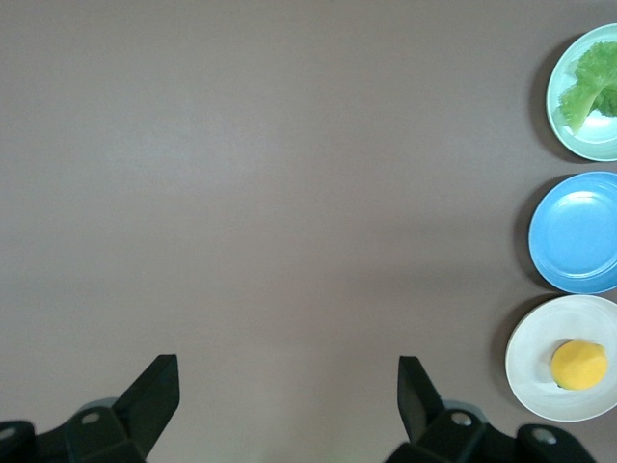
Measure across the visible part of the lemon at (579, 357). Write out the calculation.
Actual span ≈ 7.9 cm
Edge pixels: (579, 340), (579, 390)
Span in pixels = 390 − 340 = 50 px
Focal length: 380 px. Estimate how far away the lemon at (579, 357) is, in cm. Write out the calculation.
Depth = focal length × actual span ÷ span in pixels = 380 × 7.9 ÷ 50 = 60.0 cm
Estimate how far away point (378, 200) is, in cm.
60.8
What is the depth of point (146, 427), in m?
0.123
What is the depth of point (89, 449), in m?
0.088
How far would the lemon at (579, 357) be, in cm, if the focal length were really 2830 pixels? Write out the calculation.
Depth = focal length × actual span ÷ span in pixels = 2830 × 7.9 ÷ 50 = 447.1 cm
